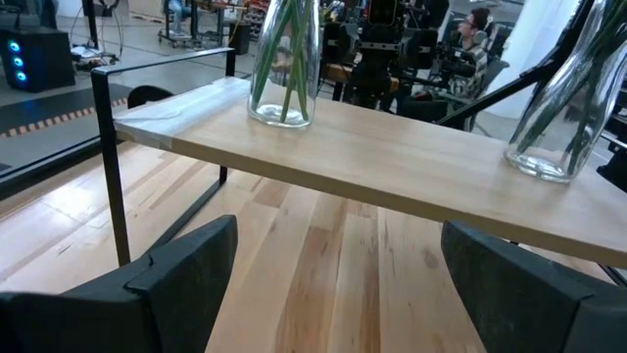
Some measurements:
When the point at (446, 130) and the point at (120, 31) are compared by camera distance, the farther is the point at (120, 31).
The point at (580, 93) appears at a camera distance of 24.8 centimetres.
The range from the camera to the point at (159, 270) is 6.7 centimetres.
The distance between the lens and the point at (591, 211) is 22.4 centimetres.
In terms of distance to the camera, between the point at (217, 29) and the point at (566, 88) the larger belongs to the point at (217, 29).
The distance of the point at (566, 88) from the point at (120, 31) is about 557.9 centimetres.
The vector from the point at (217, 29) to the point at (446, 130) has a length of 550.2 centimetres.
